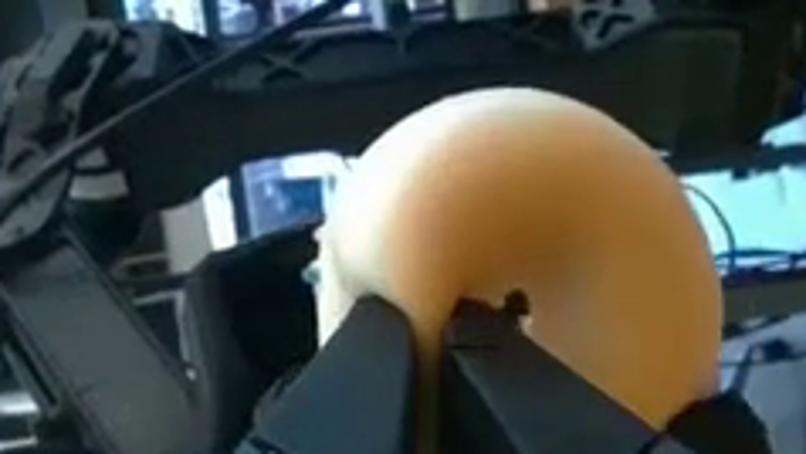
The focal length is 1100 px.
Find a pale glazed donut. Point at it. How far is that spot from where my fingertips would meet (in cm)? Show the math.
Where the fingertips would meet: pixel (444, 358), depth: about 10.9 cm
Pale glazed donut: pixel (502, 198), depth: about 11.0 cm
Ahead = object depth - fingertip depth = 11.0 - 10.9 = 0.1 cm
Right of the fingertips: about 0.6 cm
Down from the fingertips: about -1.6 cm
Total distance = sqrt(ahead^2 + right^2 + down^2) = sqrt(0.1^2 + 0.6^2 + (-1.6)^2) = 1.7 cm
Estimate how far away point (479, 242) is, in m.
0.11
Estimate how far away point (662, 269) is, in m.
0.11
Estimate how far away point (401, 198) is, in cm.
11.0
